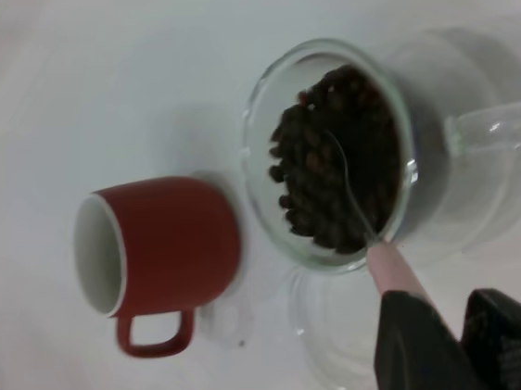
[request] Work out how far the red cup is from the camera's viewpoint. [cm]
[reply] 33.4
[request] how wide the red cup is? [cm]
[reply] 10.8
